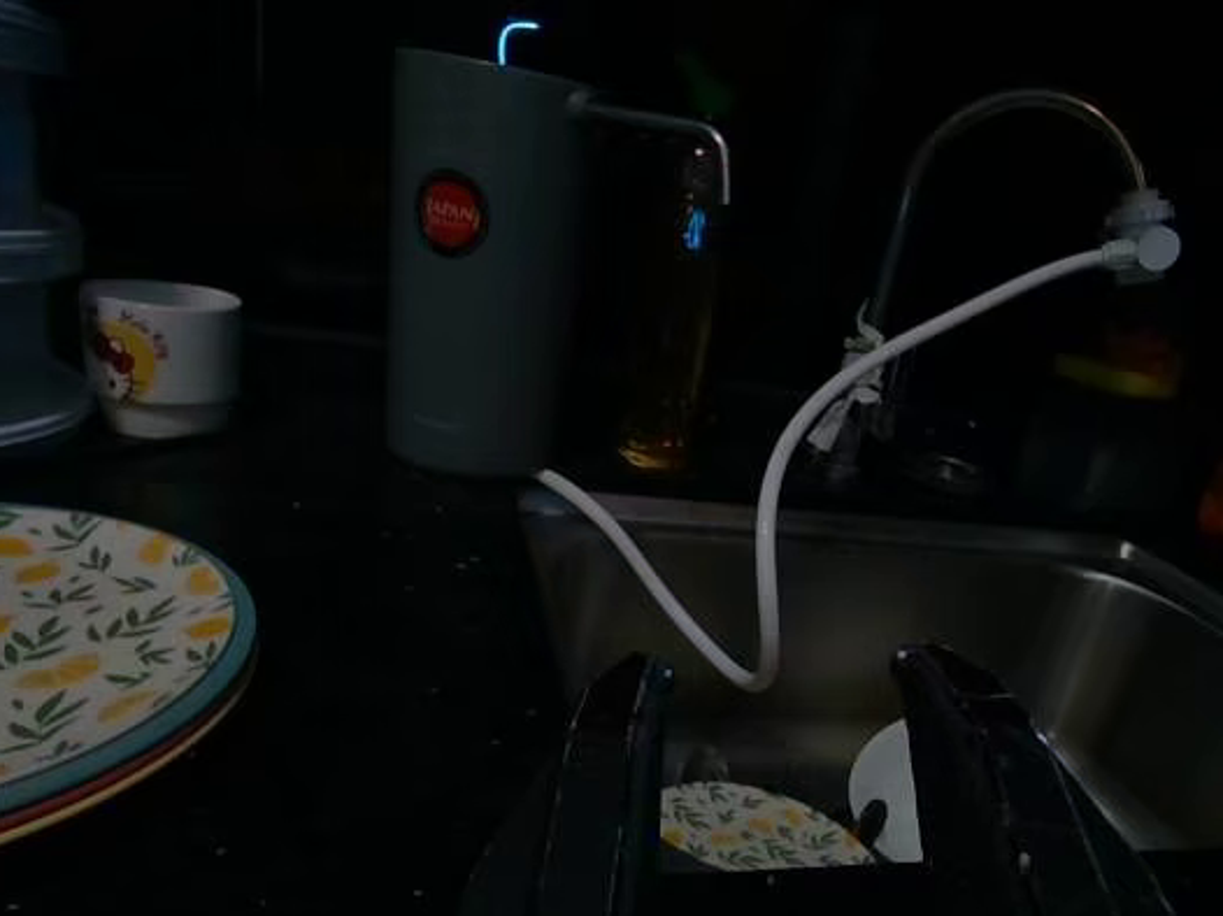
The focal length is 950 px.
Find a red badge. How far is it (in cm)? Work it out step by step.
Position in the image: (449, 203)
Opposite edges: (452, 173), (452, 254)
Size in pixels = 254 - 173 = 81 px
Actual size ≈ 4.3 cm
Depth = focal length * actual size / size in pixels = 950 * 4.3 / 81 = 50.4 cm
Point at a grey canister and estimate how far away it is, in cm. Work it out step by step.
Position in the image: (487, 156)
Opposite edges: (478, 475), (490, 64)
Size in pixels = sqrt((490 - 478)^2 + (475 - 64)^2) = 411 px
Actual size ≈ 23.2 cm
Depth = focal length * actual size / size in pixels = 950 * 23.2 / 411 = 53.6 cm
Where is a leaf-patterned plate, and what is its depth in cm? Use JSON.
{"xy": [735, 826], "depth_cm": 63.3}
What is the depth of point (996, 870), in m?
0.08
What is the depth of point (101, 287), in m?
0.54
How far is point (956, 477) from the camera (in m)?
0.78
